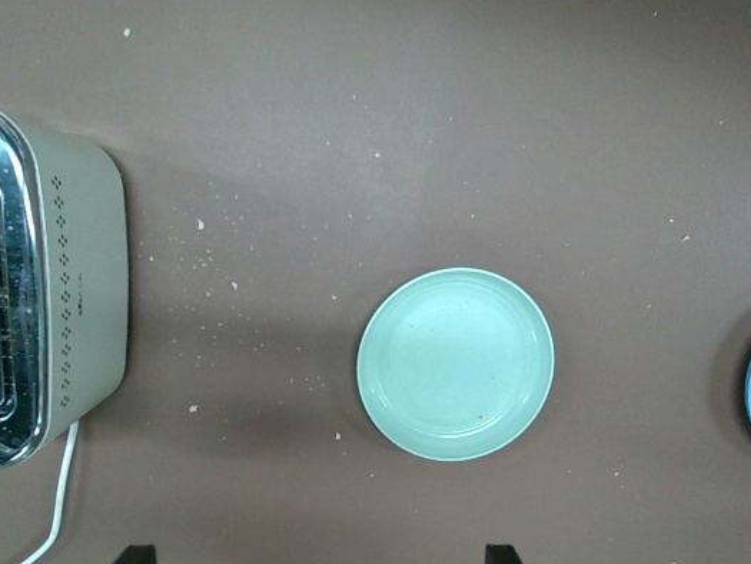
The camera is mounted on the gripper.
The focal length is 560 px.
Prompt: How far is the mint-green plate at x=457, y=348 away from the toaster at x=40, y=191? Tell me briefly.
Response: roughly 0.383 meters

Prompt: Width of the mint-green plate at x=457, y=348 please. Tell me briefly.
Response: About 0.197 meters, judging by the image.

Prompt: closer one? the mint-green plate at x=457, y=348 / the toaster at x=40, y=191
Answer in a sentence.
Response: The toaster is the nearer one.

